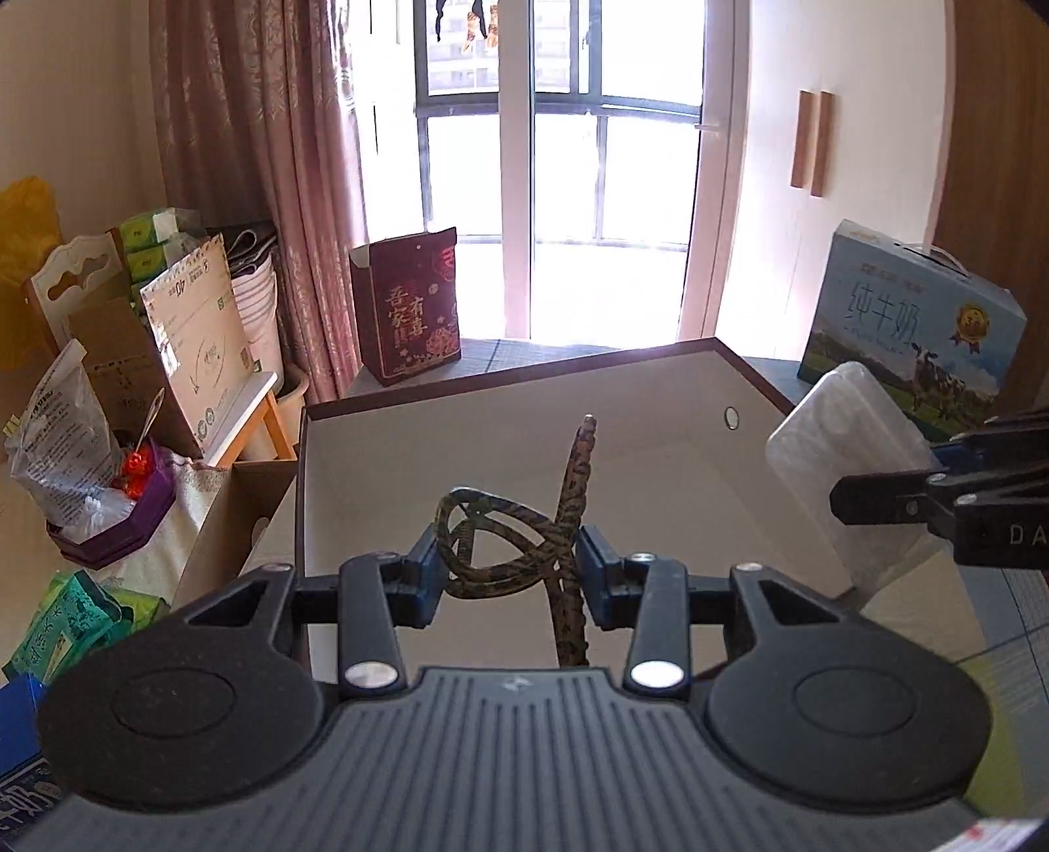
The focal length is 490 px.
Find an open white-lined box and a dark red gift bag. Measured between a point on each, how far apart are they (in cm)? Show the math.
Open white-lined box: pixel (656, 407), depth ≈ 42.4 cm
Dark red gift bag: pixel (410, 305), depth ≈ 50.2 cm
Difference across the image ≈ 26.2 cm
Depth difference = 50.2 − 42.4 = 7.8 cm
Straight-line distance = √(difference across the image² + depth difference²) = √(26.2² + 7.8²) = 27.3 cm
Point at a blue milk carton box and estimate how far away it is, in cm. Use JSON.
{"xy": [912, 322], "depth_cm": 42.9}
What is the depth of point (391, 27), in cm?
119.2
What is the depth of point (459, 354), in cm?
59.0
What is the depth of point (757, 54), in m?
0.92
